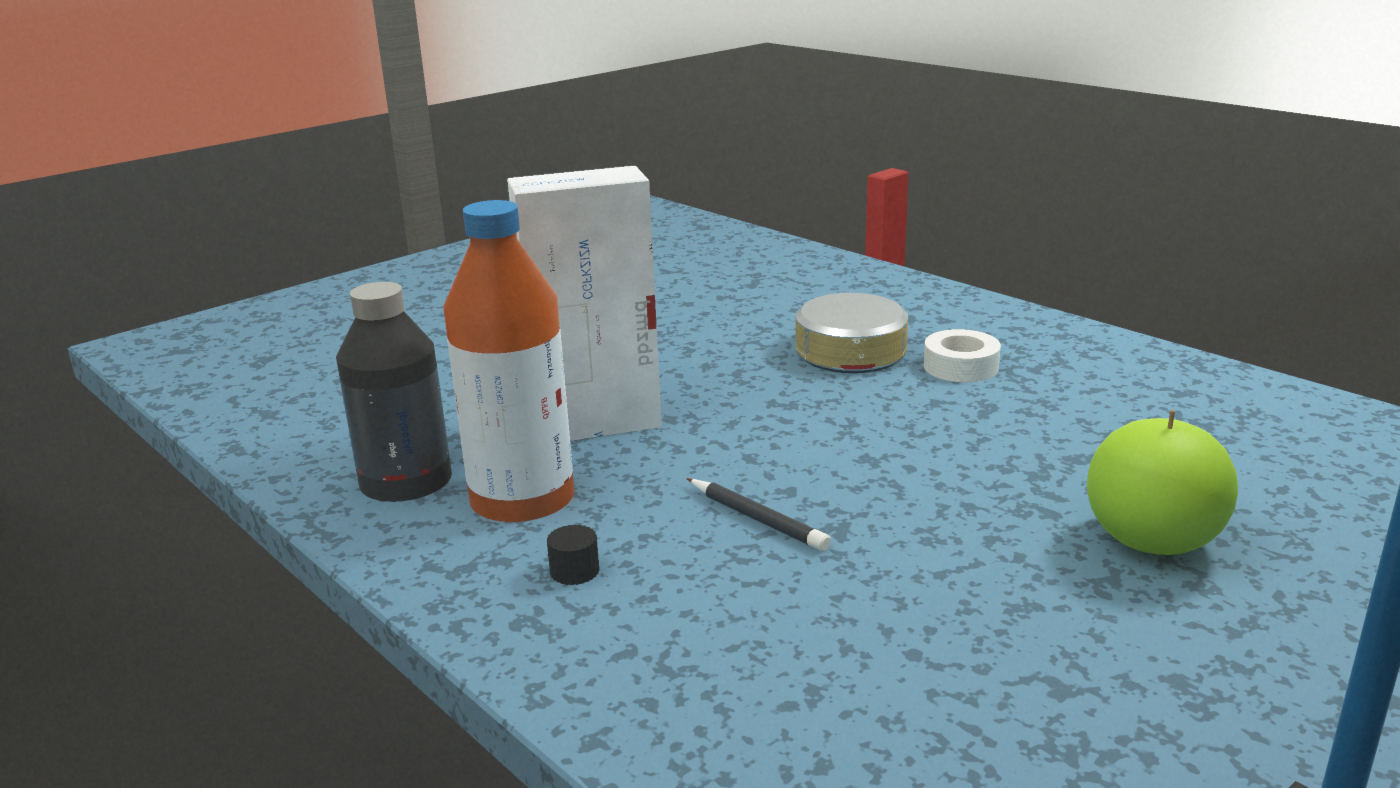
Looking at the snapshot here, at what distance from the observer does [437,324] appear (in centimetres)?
98.8

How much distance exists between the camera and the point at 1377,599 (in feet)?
1.255

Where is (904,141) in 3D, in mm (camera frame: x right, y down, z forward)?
(780, -964, 4481)

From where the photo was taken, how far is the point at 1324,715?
1.723 feet

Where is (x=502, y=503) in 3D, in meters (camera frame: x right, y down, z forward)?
(-0.116, 0.065, 0.692)

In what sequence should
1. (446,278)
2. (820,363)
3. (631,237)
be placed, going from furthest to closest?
(446,278)
(820,363)
(631,237)

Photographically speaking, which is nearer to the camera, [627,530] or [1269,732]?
[1269,732]

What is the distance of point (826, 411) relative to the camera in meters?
0.817

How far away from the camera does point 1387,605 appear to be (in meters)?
0.380

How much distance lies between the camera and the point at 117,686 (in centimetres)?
168.4

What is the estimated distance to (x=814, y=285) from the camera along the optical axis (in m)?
1.045

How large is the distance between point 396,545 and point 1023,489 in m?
0.374

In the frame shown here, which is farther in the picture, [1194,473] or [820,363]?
[820,363]

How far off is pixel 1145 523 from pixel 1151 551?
0.025 meters

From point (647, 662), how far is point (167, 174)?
4.382 metres

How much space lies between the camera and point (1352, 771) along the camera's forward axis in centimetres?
40.8

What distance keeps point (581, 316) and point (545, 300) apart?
9.5 centimetres
